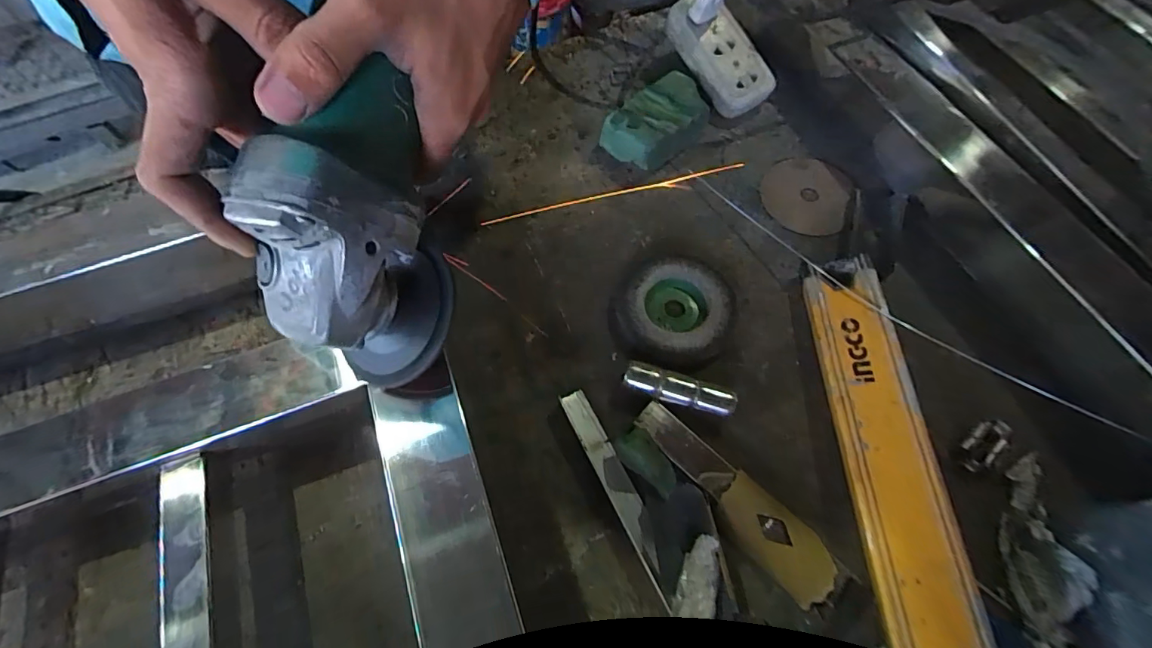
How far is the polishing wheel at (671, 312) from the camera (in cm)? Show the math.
Edge pixels: (608, 312), (733, 312)
Physical size ≈ 9.7 cm
Size in the image = 733 − 608 = 125 px
Focal length ≈ 480 px
Distance = focal length × physical size / size in the image = 480 × 9.7 / 125 = 37.2 cm
